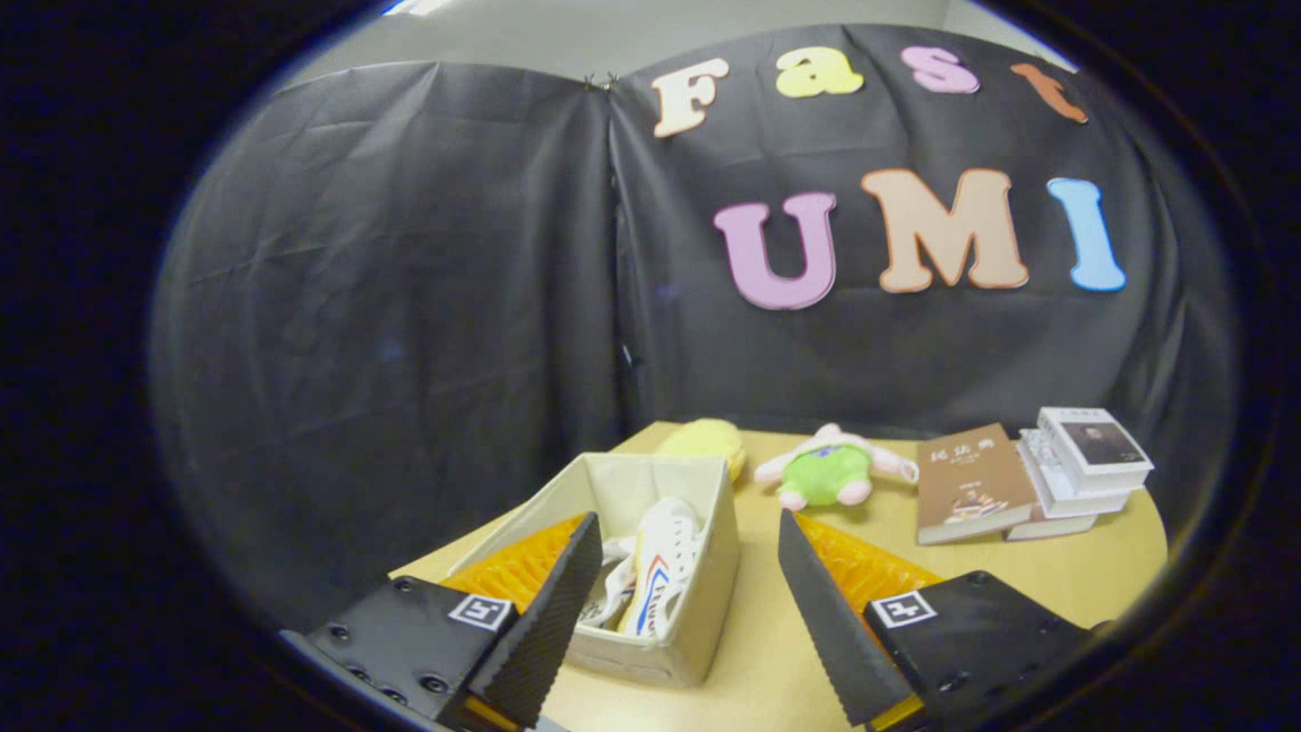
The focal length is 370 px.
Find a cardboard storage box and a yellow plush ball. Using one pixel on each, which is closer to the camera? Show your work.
Cardboard storage box: at (608, 484), depth ≈ 44.9 cm
Yellow plush ball: at (708, 436), depth ≈ 62.0 cm
Comparison: 44.9 < 62.0
Answer: cardboard storage box
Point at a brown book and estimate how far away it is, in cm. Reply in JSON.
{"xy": [975, 490], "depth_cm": 39.0}
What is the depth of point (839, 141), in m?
0.72
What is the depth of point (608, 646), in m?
0.18
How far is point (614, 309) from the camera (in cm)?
110.1
